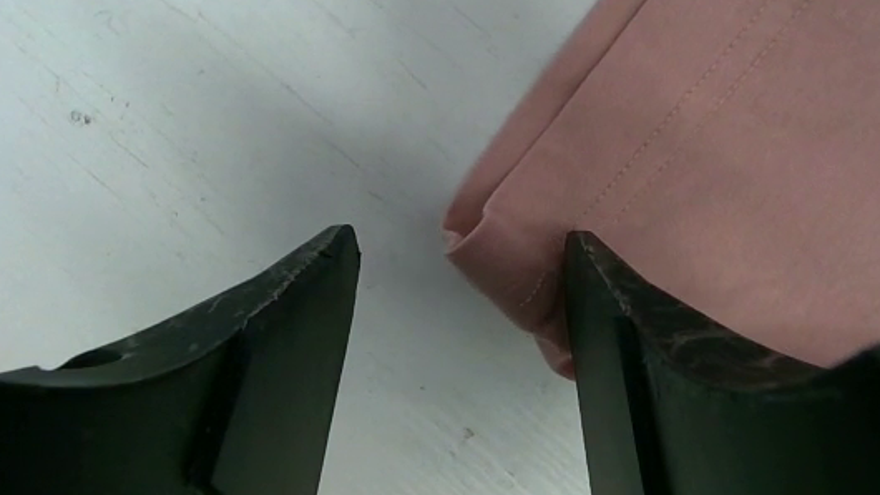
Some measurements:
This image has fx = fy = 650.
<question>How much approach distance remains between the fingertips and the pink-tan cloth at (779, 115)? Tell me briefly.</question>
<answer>About 18 mm along the axis.</answer>
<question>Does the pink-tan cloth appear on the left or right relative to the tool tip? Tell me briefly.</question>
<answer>Right, as far as I can tell.</answer>
